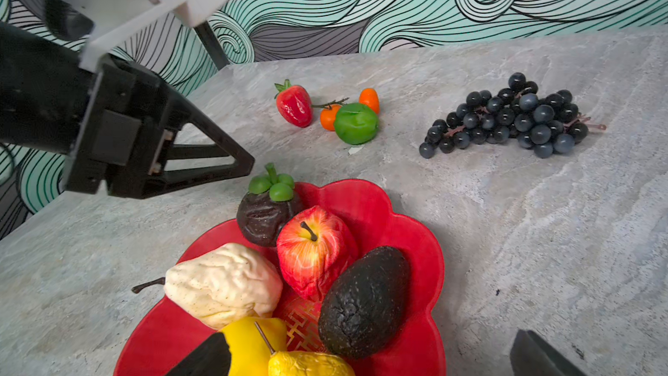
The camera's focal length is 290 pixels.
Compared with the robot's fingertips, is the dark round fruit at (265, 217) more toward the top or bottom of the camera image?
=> top
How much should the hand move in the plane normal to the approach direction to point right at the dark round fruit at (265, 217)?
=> 89 millimetres left, 51 millimetres down
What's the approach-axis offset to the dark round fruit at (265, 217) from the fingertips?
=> 152 millimetres
